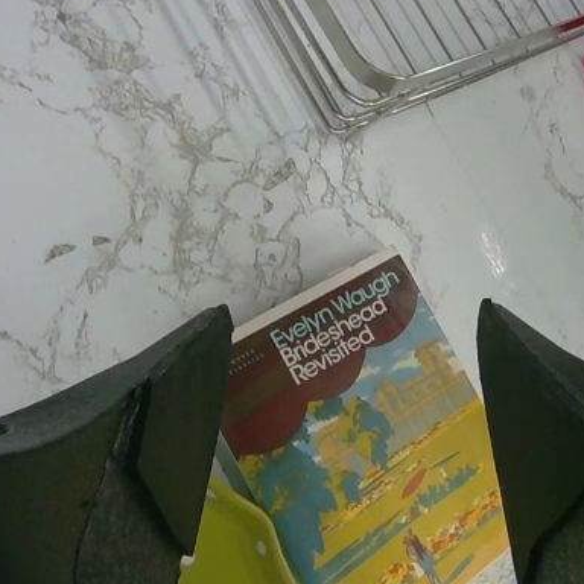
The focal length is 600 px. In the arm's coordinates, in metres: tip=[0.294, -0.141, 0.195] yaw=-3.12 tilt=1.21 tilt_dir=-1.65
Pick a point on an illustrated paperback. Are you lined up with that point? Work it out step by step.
Illustrated paperback: pixel (365, 487)
Where the gripper would land if it went straight down: (269, 380)
Offset right in the picture ≈ 0.051 m
Offset up in the picture ≈ -0.051 m
Picture right, in the arm's axes = (cos(yaw), sin(yaw)) = (cos(-3.12), sin(-3.12)) = (-1.000, -0.022)
Picture up, in the arm's axes = (-sin(yaw), cos(yaw)) = (0.022, -1.000)
Move = offset right · picture right + offset up · picture up = 0.051 · (-1.000, -0.022) + (-0.051) · (0.022, -1.000) = (-0.052, 0.050) m
New position = tip + move = (0.294, -0.141) + (-0.052, 0.050) = (0.242, -0.091) m
Length of the move = √((-0.052)² + 0.050²) = 0.072 m
Lined up (within 0.02 m)? 0.072 ≥ 0.02, so no
